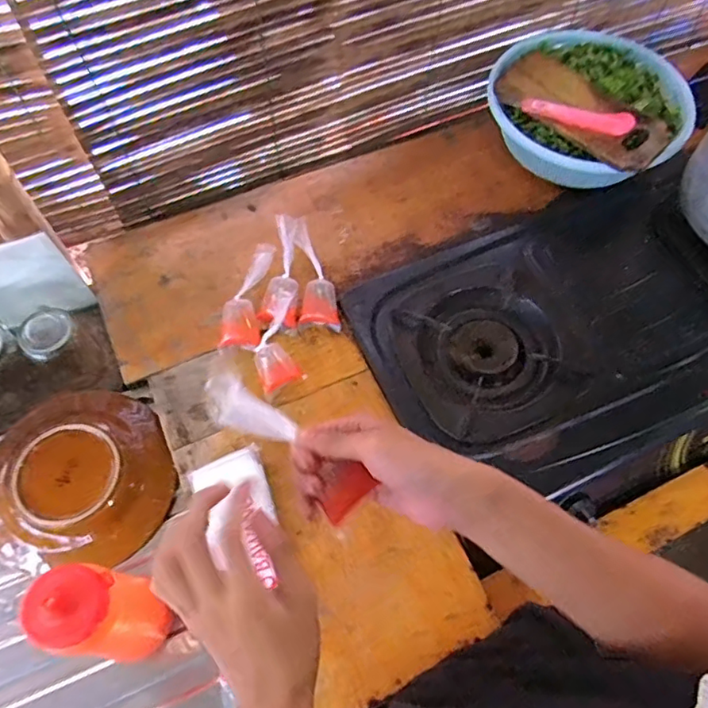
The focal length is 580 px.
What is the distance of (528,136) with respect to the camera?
773 millimetres

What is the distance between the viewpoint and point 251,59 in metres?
0.720

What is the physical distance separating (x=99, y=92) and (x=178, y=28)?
0.113m

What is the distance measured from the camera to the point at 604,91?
76.9 centimetres

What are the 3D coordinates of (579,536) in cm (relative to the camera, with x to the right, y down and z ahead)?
(15.8, 12.8, 39.9)

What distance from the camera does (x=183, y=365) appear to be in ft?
2.380

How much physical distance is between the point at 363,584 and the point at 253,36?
2.055 feet

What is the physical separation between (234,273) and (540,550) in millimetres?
527

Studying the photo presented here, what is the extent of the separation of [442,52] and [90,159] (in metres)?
0.497

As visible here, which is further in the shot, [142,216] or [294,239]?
[142,216]

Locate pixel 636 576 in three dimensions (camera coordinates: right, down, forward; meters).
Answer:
(0.194, 0.153, 0.389)

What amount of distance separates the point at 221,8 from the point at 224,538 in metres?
0.565

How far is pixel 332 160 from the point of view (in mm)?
888

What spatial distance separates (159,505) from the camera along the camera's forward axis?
0.692 metres

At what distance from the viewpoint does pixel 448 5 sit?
29.70 inches

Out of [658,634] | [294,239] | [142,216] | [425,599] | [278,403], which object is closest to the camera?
[658,634]

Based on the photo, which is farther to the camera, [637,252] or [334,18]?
[637,252]

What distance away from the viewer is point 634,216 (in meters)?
0.778

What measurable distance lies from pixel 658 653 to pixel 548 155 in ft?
2.030

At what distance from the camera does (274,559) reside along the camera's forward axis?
39.9cm

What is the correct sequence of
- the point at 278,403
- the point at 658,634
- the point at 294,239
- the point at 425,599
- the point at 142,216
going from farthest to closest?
the point at 142,216 > the point at 294,239 > the point at 278,403 > the point at 425,599 > the point at 658,634

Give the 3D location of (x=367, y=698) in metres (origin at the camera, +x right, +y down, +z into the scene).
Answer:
(0.013, 0.327, 0.553)

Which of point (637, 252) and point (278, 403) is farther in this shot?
point (637, 252)
